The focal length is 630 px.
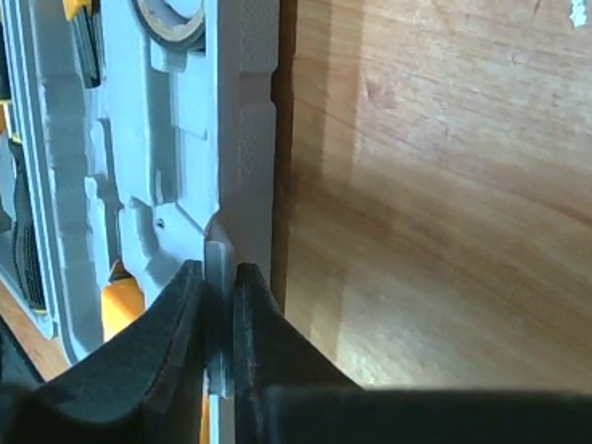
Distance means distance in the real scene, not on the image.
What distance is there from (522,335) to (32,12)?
0.18 metres

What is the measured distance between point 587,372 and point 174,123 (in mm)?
119

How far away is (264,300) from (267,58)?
0.06 meters

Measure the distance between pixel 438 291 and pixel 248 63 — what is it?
63mm

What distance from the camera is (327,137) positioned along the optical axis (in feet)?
0.47

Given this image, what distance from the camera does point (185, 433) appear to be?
0.08 meters

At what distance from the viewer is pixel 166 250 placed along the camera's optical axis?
0.19m

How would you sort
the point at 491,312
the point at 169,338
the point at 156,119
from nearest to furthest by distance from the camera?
the point at 169,338
the point at 491,312
the point at 156,119

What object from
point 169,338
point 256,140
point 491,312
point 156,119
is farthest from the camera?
point 156,119

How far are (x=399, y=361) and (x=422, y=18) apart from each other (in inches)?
2.97

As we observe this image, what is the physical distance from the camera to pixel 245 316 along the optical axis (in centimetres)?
10.7

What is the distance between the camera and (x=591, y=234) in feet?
0.34

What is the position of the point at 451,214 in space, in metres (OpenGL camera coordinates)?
(0.030, 0.002, -0.125)

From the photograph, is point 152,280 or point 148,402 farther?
point 152,280

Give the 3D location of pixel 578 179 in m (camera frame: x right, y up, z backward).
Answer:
(0.045, 0.007, -0.104)

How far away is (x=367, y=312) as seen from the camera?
151 millimetres

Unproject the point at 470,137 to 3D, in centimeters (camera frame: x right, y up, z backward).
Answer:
(3.2, 1.6, -11.6)

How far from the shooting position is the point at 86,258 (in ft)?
0.79

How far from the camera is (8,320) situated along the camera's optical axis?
44.7 centimetres

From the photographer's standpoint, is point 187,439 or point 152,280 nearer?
point 187,439

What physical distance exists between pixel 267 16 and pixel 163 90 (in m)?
0.05

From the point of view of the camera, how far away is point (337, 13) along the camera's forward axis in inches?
5.21

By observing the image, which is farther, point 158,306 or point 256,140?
point 256,140
